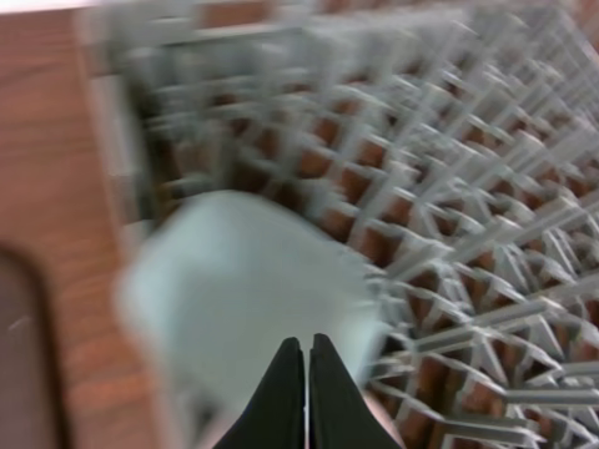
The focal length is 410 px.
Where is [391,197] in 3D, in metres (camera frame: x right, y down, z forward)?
(0.075, -0.022, 0.332)

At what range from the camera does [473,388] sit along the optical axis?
0.285 meters

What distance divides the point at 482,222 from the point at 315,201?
0.448 feet

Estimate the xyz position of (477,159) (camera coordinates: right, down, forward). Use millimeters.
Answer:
(153, -56, 347)

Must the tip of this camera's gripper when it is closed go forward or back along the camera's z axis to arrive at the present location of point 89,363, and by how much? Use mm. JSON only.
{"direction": "forward", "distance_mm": 168}

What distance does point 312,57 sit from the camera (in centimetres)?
33.3

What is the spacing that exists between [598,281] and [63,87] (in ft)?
1.542

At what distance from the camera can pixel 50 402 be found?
24.8cm

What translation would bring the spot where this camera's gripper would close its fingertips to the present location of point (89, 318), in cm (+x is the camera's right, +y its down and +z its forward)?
(-14.2, 2.9, 17.8)

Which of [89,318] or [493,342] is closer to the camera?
[89,318]

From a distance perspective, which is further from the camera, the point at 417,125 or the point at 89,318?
the point at 417,125

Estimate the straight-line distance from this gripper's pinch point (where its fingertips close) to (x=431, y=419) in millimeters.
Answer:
225

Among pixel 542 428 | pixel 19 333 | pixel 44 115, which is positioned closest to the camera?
pixel 19 333

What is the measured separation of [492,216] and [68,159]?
343mm

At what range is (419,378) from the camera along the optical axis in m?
0.285

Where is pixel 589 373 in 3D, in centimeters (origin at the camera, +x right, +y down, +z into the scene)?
(21.5, 11.0, 29.8)

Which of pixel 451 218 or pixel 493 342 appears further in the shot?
pixel 451 218

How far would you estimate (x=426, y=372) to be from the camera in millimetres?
287

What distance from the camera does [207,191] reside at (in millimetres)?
312

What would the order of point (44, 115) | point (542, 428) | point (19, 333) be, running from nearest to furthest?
point (19, 333)
point (542, 428)
point (44, 115)

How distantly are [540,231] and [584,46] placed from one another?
191 mm

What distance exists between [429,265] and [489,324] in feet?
0.197

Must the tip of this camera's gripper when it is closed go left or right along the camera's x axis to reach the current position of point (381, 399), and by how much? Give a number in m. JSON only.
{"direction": "right", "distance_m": 0.056}

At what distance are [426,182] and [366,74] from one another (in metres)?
0.109

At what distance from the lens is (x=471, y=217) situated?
0.328 meters

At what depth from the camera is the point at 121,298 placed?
0.282 metres

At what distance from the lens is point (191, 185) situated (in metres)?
0.313
